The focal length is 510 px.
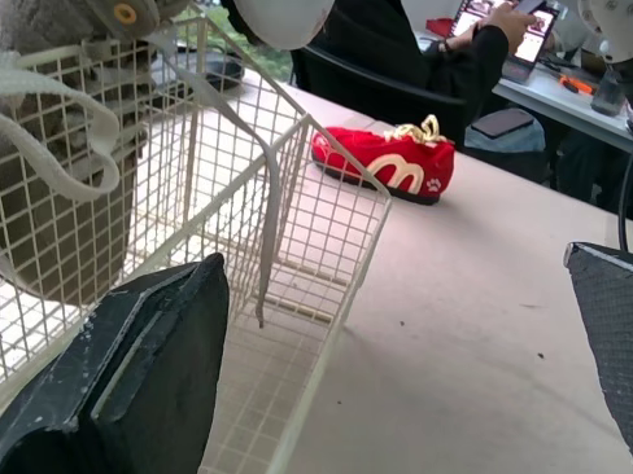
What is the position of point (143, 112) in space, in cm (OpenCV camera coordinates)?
(-8.1, -5.9, 24.8)

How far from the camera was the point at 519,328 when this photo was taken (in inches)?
16.35

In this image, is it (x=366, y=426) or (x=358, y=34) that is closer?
(x=366, y=426)

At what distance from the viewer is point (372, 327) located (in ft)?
1.255

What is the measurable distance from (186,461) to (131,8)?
17.9cm

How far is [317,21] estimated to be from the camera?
0.244m

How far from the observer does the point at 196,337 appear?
0.079m

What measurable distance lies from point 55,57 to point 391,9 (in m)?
0.797

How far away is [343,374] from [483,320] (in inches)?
5.66

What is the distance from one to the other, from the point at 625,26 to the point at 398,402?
0.269m

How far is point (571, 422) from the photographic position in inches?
13.35

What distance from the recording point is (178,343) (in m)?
0.071

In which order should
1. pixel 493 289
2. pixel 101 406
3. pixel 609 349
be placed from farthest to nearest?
pixel 493 289 → pixel 609 349 → pixel 101 406

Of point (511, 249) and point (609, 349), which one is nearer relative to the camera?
point (609, 349)

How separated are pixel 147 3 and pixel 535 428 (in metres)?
0.327

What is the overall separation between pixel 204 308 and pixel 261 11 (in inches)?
7.15

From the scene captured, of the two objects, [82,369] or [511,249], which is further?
[511,249]

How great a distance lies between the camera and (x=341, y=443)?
0.960ft

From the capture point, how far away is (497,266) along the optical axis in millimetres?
491

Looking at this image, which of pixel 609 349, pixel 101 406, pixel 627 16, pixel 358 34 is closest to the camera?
pixel 101 406

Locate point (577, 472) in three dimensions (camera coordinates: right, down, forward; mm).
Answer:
(162, 146, 306)

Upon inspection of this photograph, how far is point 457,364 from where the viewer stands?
1.204ft

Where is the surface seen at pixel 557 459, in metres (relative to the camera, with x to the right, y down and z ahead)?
(0.152, 0.140, 0.312)
